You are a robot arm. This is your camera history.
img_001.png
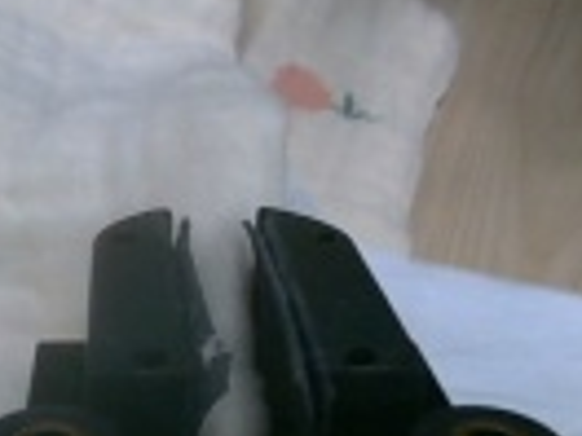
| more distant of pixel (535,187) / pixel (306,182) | Pixel (535,187). |
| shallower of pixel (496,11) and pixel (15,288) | Pixel (15,288). |
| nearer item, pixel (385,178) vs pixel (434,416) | Pixel (434,416). |
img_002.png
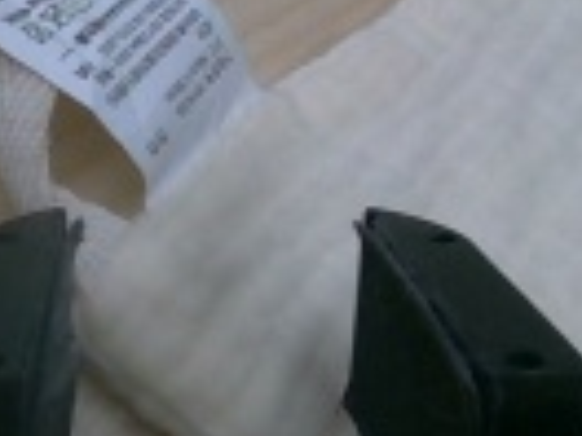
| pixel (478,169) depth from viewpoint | 14.9 cm. |
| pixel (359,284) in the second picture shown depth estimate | 9.7 cm. |
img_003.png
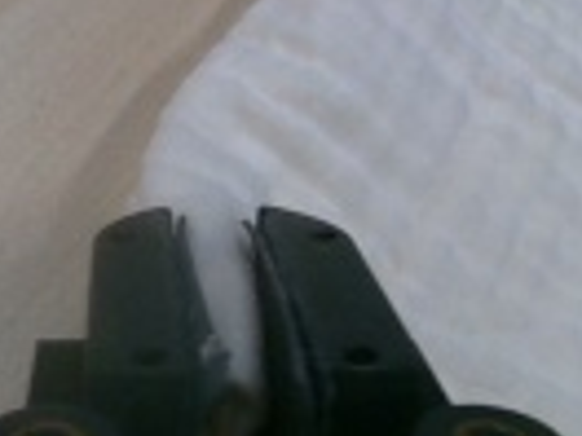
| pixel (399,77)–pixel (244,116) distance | 3.1 cm. |
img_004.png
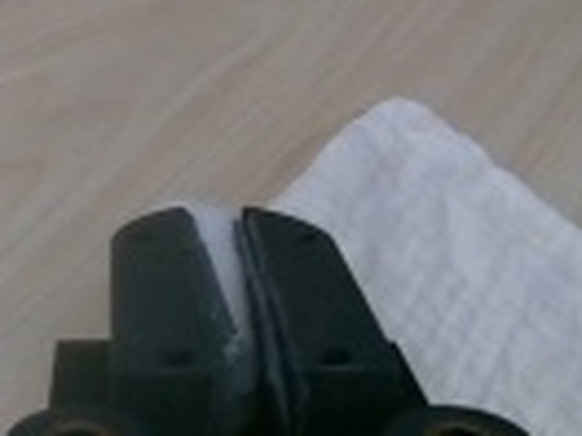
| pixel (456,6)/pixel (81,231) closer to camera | Pixel (81,231). |
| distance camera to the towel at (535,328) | 27.7 cm. |
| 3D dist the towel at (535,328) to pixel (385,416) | 20.5 cm. |
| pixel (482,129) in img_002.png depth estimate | 15.3 cm. |
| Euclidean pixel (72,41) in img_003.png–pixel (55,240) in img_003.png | 3.1 cm. |
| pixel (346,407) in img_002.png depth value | 10.0 cm. |
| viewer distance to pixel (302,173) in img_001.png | 21.0 cm. |
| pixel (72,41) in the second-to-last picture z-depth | 12.9 cm. |
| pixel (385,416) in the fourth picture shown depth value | 8.0 cm. |
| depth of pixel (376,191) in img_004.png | 28.4 cm. |
